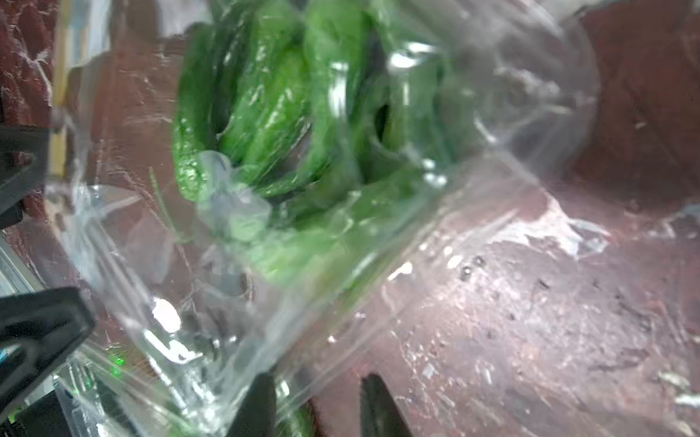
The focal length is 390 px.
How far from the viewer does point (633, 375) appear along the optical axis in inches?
5.17

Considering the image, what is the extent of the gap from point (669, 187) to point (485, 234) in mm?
49

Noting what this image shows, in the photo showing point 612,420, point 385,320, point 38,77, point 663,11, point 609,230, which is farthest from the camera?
point 38,77

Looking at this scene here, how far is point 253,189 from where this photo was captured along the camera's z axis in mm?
140

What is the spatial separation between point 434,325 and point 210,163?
10.5cm

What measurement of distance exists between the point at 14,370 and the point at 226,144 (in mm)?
85

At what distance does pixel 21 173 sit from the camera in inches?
6.17

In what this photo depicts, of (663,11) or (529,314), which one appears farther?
(529,314)

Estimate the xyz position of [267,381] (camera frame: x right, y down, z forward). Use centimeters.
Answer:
(-1.9, 3.4, 9.4)

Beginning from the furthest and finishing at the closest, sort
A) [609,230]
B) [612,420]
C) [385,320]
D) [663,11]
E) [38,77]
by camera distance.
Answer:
[38,77] → [385,320] → [612,420] → [609,230] → [663,11]

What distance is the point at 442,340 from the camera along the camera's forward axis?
164 millimetres

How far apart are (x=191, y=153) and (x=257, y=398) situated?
0.312 feet

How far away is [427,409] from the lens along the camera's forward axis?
181 millimetres

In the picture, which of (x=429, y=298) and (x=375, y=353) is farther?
(x=375, y=353)

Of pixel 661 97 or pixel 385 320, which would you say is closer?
pixel 661 97

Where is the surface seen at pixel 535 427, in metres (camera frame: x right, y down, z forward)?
(0.064, 0.068, 0.156)

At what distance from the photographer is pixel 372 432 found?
0.083m

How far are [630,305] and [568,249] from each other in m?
0.021

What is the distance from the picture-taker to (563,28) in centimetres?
10.6

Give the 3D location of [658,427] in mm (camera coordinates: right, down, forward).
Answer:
(90, 57, 134)

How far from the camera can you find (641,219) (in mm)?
115

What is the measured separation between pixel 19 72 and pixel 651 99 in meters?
0.424

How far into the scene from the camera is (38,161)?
0.157 m
